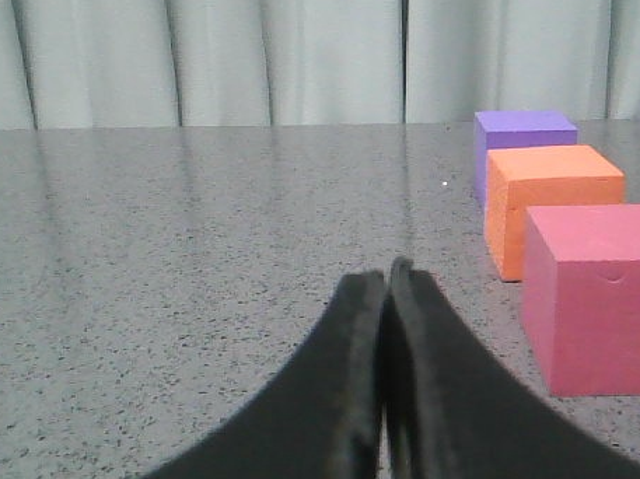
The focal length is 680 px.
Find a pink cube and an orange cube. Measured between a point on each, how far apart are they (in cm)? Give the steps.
Pink cube: at (615, 276), depth: about 26.5 cm
Orange cube: at (566, 174), depth: about 36.5 cm
Gap in the image plane: about 3.8 cm
Depth gap = 36.5 - 26.5 = 10.0 cm
Total distance = sqrt(gap in the image plane^2 + depth gap^2) = sqrt(3.8^2 + 10.0^2) = 10.7 cm
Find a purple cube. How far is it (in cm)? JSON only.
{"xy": [500, 129], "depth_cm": 46.1}
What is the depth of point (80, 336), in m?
0.333
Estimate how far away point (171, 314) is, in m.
0.353
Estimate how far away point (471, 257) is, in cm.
41.1
